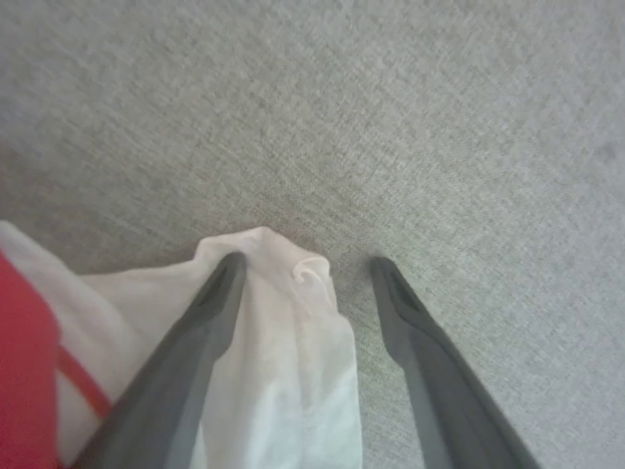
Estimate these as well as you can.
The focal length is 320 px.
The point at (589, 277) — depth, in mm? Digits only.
122
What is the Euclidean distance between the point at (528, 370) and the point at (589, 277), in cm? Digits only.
4.2
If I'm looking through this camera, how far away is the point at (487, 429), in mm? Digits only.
59
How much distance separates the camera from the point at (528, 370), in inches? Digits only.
4.9
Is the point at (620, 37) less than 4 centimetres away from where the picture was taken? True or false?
false
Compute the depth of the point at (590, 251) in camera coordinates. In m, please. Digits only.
0.118
